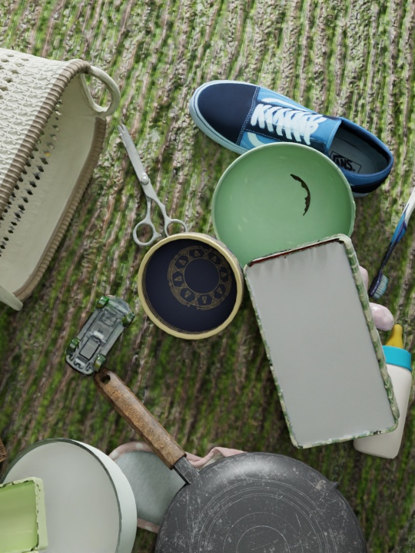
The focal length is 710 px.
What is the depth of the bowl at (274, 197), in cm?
77.0
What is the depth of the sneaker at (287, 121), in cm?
79.1
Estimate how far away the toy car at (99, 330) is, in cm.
75.1
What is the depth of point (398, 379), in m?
0.748
